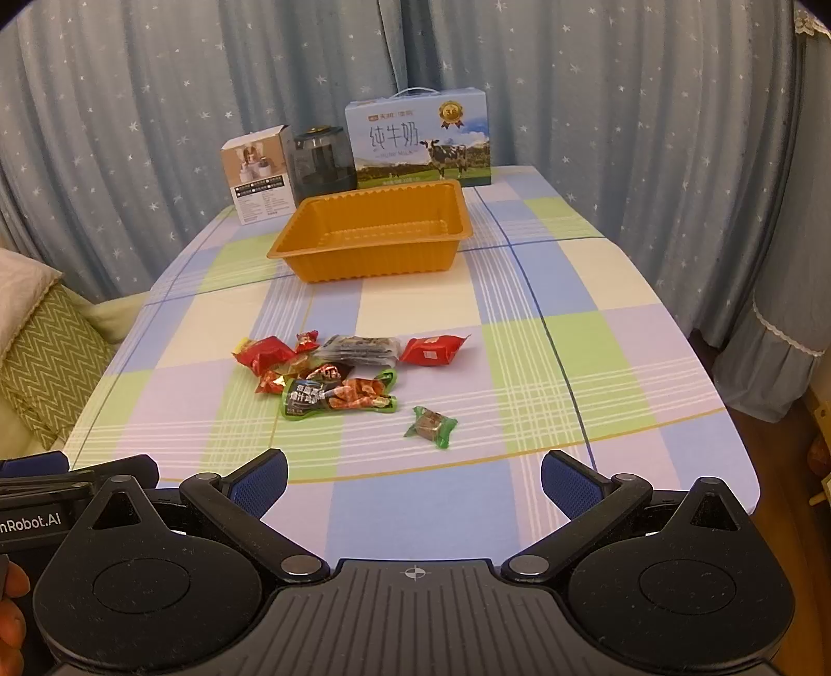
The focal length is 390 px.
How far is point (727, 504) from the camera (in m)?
0.06
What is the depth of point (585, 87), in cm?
71.9
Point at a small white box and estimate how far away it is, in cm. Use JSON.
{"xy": [257, 177], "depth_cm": 69.6}
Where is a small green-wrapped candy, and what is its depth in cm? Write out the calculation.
Location: (432, 425)
Edges: (414, 421), (450, 434)
Apparent size = √((450 − 414)² + (434 − 421)²) = 38 px
Actual size ≈ 3.3 cm
Depth = focal length × actual size / apparent size = 390 × 3.3 / 38 = 33.9 cm
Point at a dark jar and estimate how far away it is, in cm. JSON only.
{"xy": [325, 159], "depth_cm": 69.2}
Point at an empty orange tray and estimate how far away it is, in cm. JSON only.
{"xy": [291, 263], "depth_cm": 50.6}
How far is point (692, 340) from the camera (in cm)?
132.1
